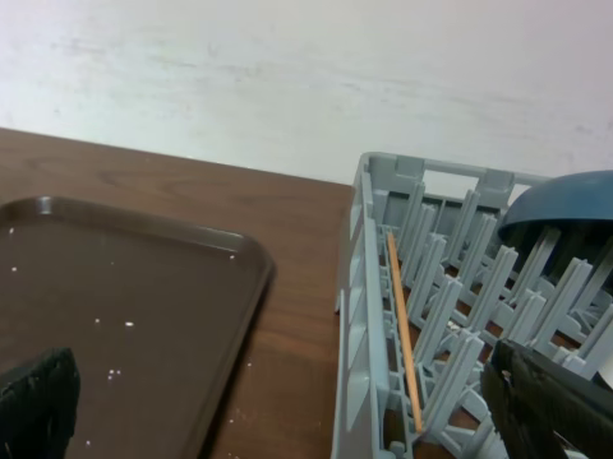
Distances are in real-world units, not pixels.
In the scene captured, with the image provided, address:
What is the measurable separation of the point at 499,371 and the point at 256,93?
0.546 meters

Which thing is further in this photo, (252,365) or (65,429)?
(252,365)

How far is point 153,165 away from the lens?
0.597 m

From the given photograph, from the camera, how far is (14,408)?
0.227 feet

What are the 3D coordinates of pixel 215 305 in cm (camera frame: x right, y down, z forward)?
(-7.9, 6.6, 35.4)

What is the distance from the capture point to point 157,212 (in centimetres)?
48.2

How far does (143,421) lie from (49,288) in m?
0.163

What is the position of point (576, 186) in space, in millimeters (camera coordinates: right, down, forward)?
(209, -33, 337)

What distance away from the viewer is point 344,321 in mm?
306

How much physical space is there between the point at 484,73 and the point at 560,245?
0.263 m

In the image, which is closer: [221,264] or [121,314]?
[121,314]

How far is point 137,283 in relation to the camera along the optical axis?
0.361 meters

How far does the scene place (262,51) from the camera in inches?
21.70

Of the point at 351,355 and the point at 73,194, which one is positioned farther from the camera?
the point at 73,194

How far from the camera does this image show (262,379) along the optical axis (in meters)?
0.299

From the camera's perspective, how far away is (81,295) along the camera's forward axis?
33.9cm

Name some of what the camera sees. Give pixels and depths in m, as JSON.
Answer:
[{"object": "brown tray", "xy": [61, 293], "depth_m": 0.336}]

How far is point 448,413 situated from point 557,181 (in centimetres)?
22.0
